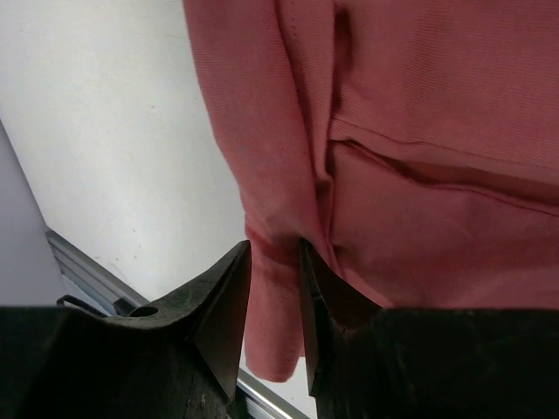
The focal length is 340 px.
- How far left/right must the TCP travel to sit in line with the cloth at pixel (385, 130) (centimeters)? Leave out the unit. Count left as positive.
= -3.7
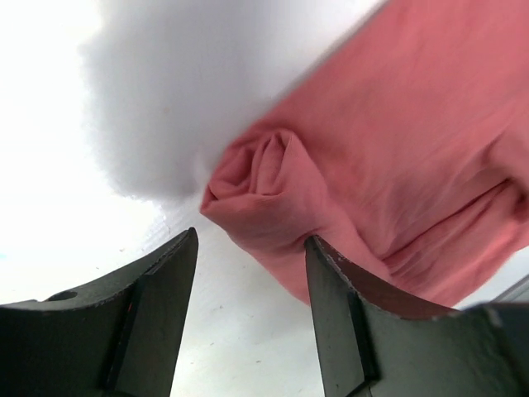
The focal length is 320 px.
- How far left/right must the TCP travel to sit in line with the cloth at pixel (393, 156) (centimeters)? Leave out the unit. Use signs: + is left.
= -8.2
